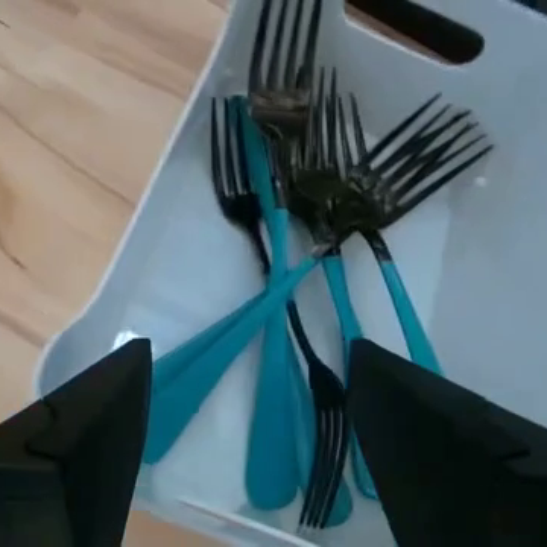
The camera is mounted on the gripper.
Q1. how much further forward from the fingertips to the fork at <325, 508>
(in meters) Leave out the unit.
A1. 0.042

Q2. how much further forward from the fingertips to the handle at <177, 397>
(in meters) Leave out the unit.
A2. 0.059

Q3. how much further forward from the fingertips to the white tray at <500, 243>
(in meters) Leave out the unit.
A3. 0.087

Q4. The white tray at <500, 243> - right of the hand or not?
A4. yes

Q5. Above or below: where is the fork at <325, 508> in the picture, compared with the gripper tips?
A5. below

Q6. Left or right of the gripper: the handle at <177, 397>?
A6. left

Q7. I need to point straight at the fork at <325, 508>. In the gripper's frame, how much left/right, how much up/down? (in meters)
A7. 0.032 to the right and 0.088 down

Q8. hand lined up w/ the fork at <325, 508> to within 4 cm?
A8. no

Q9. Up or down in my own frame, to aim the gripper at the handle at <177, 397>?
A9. down

